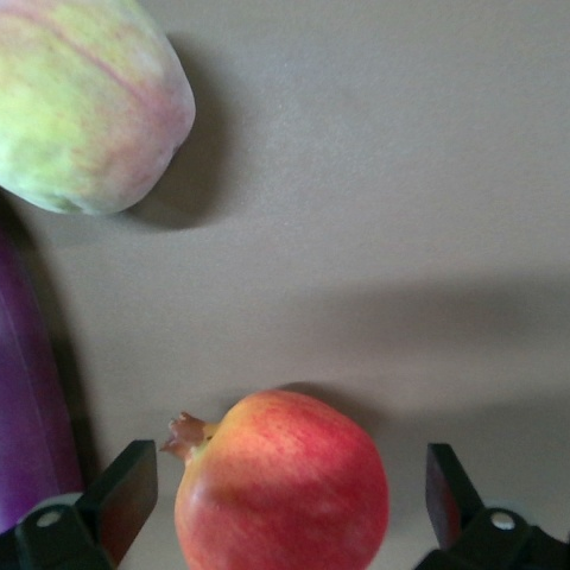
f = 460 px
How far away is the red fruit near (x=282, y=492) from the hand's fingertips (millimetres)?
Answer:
20
